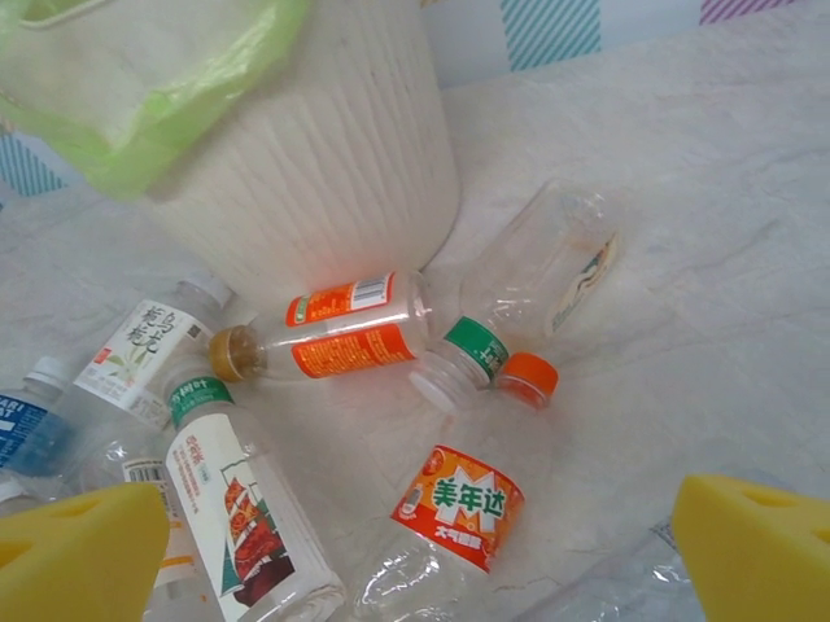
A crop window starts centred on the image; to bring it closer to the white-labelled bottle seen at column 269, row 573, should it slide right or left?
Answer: left
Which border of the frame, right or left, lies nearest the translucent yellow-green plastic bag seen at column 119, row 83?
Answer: left
